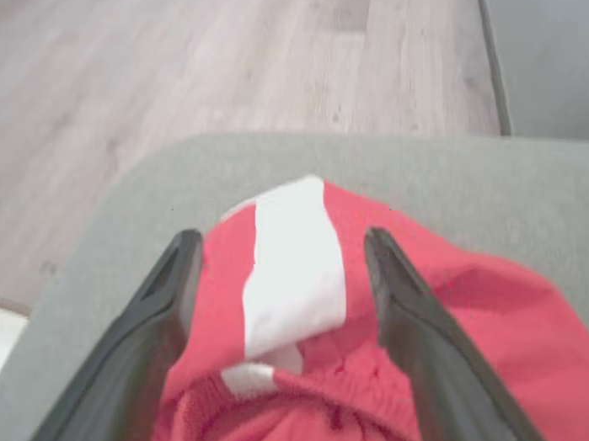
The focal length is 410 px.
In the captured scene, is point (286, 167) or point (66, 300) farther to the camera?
point (286, 167)

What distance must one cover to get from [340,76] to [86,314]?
0.853 metres

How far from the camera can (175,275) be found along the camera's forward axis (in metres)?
0.088

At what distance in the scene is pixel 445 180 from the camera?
26.5 cm

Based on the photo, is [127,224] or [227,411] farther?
[127,224]

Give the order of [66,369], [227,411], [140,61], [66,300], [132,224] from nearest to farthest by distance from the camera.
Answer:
[227,411], [66,369], [66,300], [132,224], [140,61]

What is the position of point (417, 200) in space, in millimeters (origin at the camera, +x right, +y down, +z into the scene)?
(76, -13, 256)

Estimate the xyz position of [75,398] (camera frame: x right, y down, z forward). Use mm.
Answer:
(-34, 27, 62)

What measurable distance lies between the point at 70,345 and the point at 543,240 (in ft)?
0.885

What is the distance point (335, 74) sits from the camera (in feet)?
3.162

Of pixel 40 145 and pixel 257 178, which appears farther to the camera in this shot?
pixel 40 145

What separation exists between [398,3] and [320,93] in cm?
43.2

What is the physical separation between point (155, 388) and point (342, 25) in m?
1.155

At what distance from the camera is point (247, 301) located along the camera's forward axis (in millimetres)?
150

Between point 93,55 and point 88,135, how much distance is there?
13.42 inches

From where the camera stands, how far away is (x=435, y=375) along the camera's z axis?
0.068 m

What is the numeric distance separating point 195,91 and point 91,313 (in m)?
0.824

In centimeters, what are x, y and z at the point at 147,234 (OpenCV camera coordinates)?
(-9.9, 0.9, 27.3)

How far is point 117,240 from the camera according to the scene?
10.79 inches

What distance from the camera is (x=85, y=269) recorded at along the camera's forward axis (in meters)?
0.262

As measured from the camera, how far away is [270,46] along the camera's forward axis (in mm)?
1050

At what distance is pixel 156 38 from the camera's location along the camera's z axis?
112.1cm

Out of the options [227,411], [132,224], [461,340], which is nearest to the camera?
[461,340]
